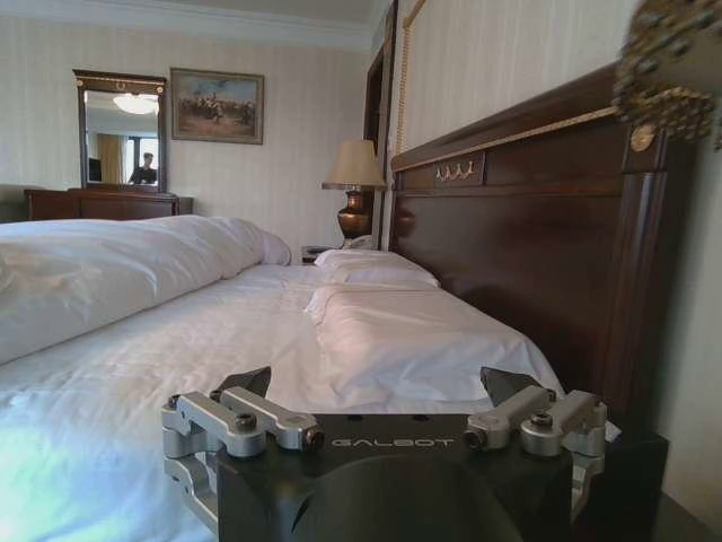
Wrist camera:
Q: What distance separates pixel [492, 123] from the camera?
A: Seen from the camera, pixel [492, 123] lies at a depth of 1.218 m.
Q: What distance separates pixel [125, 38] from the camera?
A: Seen from the camera, pixel [125, 38] lies at a depth of 3.733 m.
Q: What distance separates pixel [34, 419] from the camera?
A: Seen from the camera, pixel [34, 419] lies at a depth of 0.677 m.
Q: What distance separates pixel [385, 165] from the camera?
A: Seen from the camera, pixel [385, 165] lies at a depth of 3.021 m.
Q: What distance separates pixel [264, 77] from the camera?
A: Seen from the camera, pixel [264, 77] lies at a depth of 3.926 m.
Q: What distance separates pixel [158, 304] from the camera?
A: Seen from the camera, pixel [158, 304] lies at a depth of 1.380 m.
